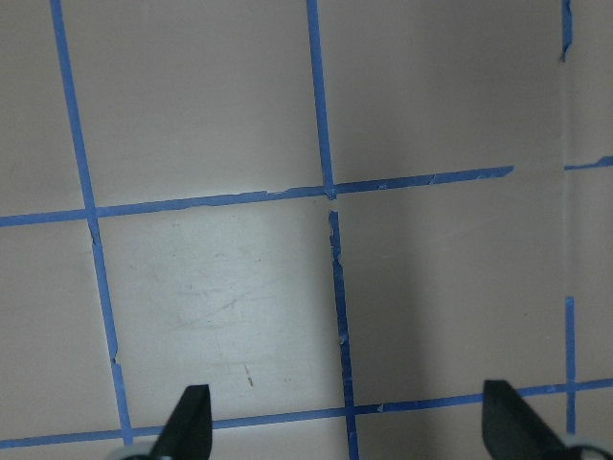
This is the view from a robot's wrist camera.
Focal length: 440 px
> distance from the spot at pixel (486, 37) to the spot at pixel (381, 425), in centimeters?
41.1 centimeters.
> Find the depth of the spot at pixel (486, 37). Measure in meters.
0.426 meters.
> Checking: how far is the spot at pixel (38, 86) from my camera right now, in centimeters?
42.3 centimeters.
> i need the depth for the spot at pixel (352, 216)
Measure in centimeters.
44.8 centimeters.
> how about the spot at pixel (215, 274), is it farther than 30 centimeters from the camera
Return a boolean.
True
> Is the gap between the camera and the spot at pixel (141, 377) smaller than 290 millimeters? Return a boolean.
False
